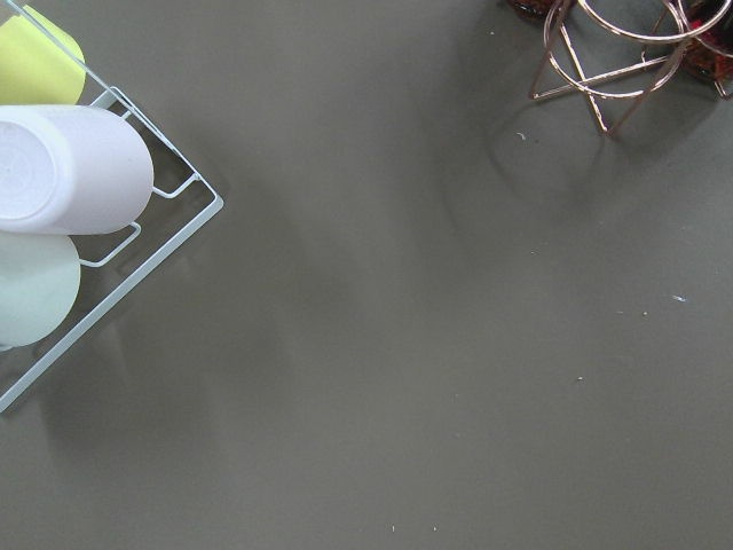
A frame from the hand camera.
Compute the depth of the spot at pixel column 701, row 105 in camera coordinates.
I'd say 379 millimetres.
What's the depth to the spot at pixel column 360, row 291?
Roughly 377 millimetres from the viewpoint.
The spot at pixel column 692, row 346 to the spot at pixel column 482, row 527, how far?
Just about 181 millimetres.
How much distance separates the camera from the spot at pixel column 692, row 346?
It's about 350 millimetres away.
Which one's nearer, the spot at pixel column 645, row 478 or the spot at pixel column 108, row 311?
Looks like the spot at pixel column 645, row 478.
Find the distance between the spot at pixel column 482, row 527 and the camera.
342 millimetres, roughly.
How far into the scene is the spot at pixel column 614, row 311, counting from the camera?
That's 359 millimetres.
